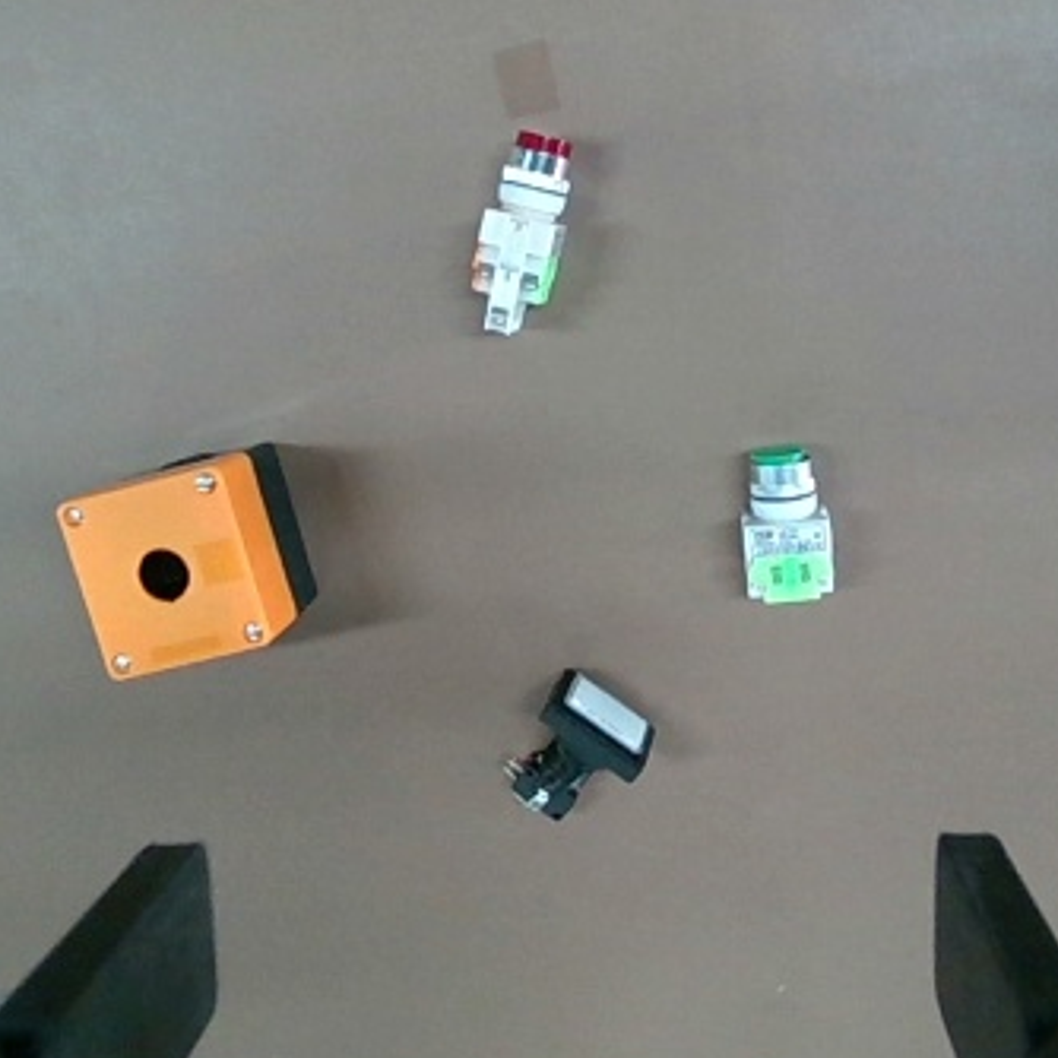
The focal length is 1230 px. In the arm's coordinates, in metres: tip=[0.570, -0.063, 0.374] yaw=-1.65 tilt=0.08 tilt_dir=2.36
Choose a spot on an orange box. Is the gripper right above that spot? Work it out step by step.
Orange box: at (188, 555)
Spot straight below the gripper: (679, 417)
Gap right in the image ≈ -0.195 m
Gap up in the image ≈ -0.044 m
Image right, in the arm's axes = (cos(yaw), sin(yaw)) = (cos(-1.65), sin(-1.65)) = (-0.079, -0.997)
Image up, in the arm's axes = (-sin(yaw), cos(yaw)) = (0.997, -0.079)
Move = gap right × image right + gap up × image up = -0.195 × (-0.079, -0.997) + (-0.044) × (0.997, -0.079) = (-0.028, 0.198) m
Goal = tip + move = (0.570, -0.063) + (-0.028, 0.198) = (0.542, 0.135) m
Distance to move = √((-0.028)² + 0.198²) = 0.200 m
Lined up (within 0.02 m)? 0.200 ≥ 0.02, so no
